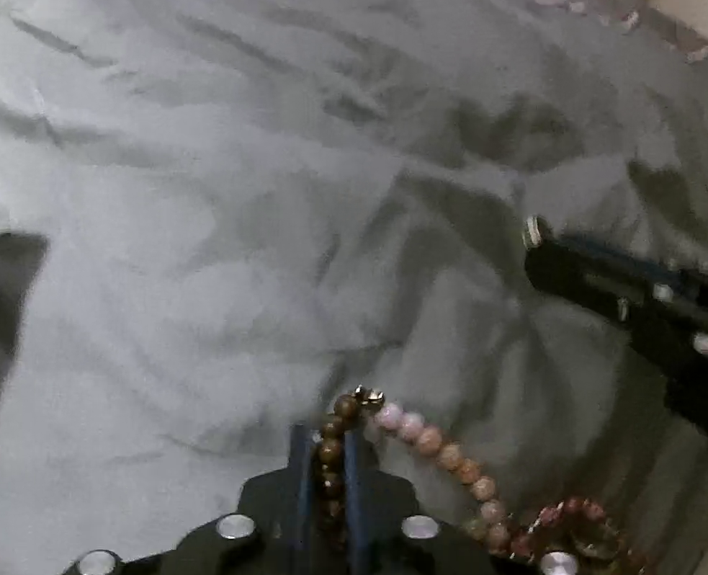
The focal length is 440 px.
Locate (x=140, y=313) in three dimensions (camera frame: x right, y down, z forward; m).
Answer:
(-0.067, 0.007, 0.129)

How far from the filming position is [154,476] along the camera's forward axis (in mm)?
105

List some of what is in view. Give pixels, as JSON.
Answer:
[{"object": "brown bead bracelet", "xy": [330, 478]}]

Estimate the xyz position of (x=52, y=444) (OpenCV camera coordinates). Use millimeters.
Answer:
(-86, 43, 100)

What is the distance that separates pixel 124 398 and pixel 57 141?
0.118 meters

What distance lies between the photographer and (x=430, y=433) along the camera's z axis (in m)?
0.126

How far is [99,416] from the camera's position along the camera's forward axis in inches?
4.28

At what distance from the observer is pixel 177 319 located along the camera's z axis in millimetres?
131

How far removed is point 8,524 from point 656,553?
8.87 inches

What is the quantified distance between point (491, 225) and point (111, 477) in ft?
0.522

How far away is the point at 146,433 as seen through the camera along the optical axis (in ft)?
0.363

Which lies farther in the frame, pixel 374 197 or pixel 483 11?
pixel 483 11

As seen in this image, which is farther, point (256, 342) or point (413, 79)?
point (413, 79)

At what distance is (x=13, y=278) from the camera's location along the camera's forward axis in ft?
0.405

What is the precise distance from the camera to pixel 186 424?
0.115 m

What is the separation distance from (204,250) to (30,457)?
3.45 inches

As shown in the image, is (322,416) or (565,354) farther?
(565,354)

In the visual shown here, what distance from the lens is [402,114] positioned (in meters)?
0.206
